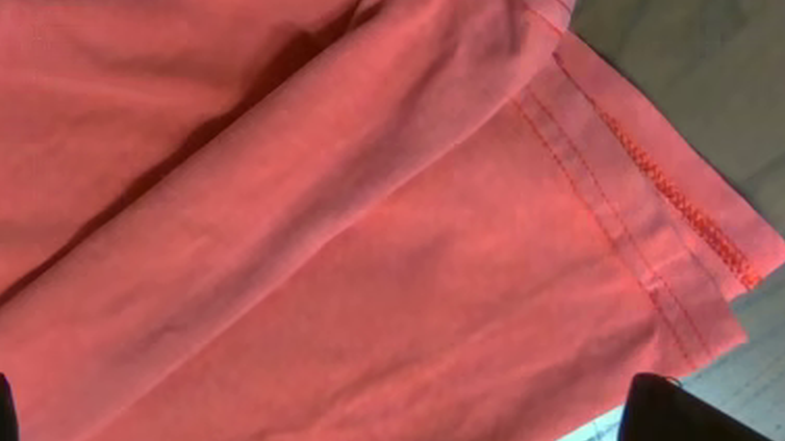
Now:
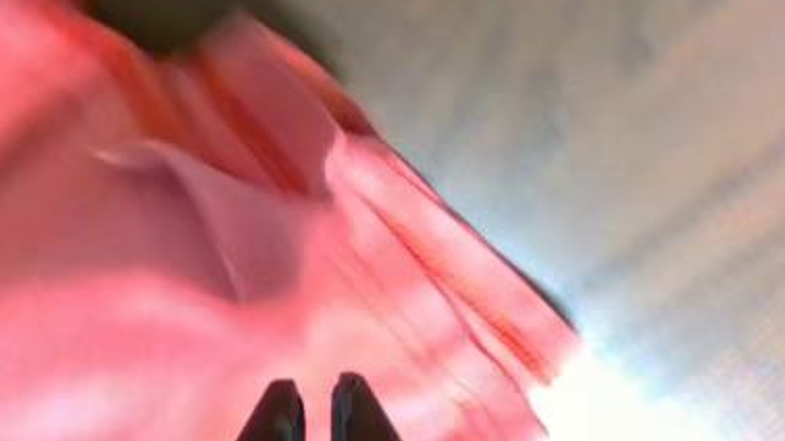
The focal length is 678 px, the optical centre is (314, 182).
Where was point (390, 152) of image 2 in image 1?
[575, 32]
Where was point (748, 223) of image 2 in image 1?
out of view
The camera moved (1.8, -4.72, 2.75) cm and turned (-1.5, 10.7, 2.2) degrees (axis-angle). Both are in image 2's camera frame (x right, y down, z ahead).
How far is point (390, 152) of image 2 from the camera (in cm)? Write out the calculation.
Same point in image 1: (575, 32)
Lens distortion: small
Corrected for the turn = (575, 32) rotated by (1.5, -10.7, -2.2) degrees = (433, 14)
Shift in y = 14 - 152 = -138 px
Pixels from centre = 14 - 182 = -168 px
Depth = (focal length × move down - pixels from centre × move ahead) / shift = (678 × (-4.72) - (-168) × 2.75) / (-138) = (-3200.16 - (-462)) / (-138) = -2738.16 / (-138) = 19.8 cm
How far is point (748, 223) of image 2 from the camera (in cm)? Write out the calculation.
Same point in image 1: out of view, so can't triangulate
Estimated depth ≈ 21.5 cm
